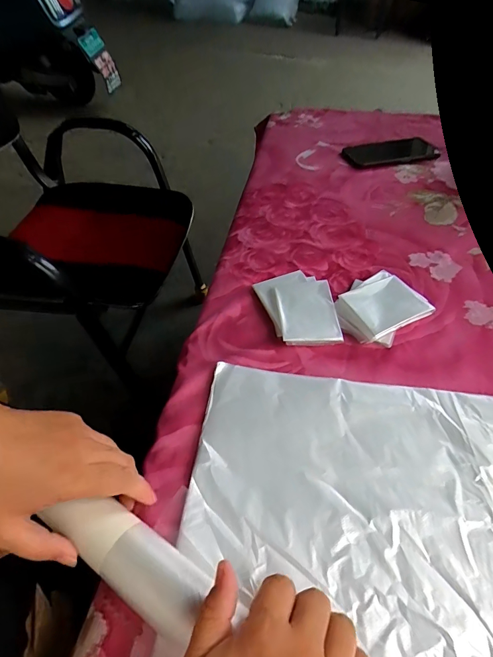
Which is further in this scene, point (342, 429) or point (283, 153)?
point (283, 153)

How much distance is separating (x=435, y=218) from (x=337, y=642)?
51.8cm

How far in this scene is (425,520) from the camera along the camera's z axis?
0.28 metres

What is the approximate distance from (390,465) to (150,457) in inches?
7.94

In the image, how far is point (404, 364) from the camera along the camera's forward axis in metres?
0.38

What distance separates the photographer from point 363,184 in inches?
23.39

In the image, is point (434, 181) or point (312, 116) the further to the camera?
point (312, 116)

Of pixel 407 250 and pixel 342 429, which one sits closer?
pixel 342 429

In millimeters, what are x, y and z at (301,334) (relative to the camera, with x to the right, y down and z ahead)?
(57, 6, 388)

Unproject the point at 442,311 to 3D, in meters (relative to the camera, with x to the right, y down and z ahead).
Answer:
(0.221, -0.019, 0.425)

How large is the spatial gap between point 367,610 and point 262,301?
0.945ft

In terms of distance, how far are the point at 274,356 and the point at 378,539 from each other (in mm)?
181

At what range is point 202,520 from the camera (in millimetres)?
281

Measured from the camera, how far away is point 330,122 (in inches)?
29.14

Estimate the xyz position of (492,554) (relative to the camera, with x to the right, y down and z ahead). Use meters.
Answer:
(0.173, 0.159, 0.265)

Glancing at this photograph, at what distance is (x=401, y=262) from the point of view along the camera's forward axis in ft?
1.57

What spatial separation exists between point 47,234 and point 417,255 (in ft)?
2.31

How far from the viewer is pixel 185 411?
35.1 centimetres

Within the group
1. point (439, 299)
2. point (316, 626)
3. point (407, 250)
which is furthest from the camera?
point (407, 250)

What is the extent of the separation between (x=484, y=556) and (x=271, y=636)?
17.1cm

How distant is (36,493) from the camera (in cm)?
23.0

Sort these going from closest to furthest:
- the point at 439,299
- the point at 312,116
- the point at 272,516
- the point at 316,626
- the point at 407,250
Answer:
the point at 316,626, the point at 272,516, the point at 439,299, the point at 407,250, the point at 312,116

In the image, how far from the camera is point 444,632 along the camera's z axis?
238 millimetres
